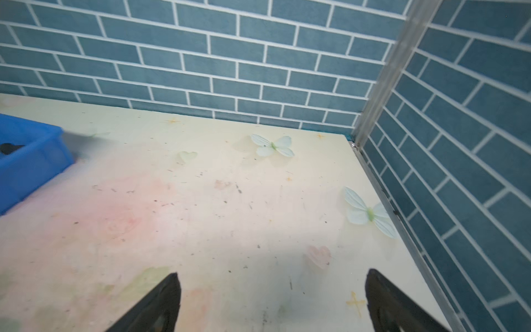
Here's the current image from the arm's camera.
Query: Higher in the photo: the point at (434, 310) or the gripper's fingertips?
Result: the gripper's fingertips
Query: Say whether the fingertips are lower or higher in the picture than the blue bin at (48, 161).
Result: lower
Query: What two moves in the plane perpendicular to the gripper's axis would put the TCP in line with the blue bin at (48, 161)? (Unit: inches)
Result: 13.0 in to the left, 1.1 in down
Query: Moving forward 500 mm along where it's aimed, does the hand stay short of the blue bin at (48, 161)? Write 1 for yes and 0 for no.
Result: 0
